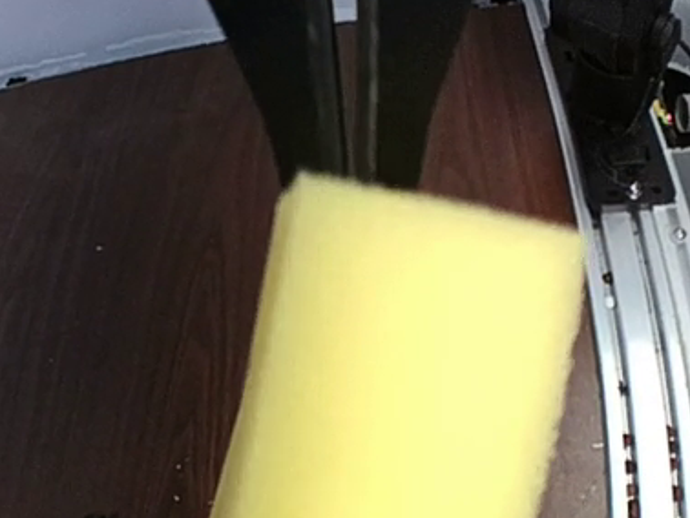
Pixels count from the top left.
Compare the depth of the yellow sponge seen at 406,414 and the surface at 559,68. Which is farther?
surface at 559,68
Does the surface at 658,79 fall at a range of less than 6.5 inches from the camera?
No.
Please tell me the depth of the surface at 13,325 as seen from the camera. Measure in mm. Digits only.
475
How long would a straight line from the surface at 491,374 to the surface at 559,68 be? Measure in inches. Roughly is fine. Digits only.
19
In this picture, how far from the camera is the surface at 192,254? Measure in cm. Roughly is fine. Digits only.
48
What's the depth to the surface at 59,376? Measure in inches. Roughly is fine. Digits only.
17
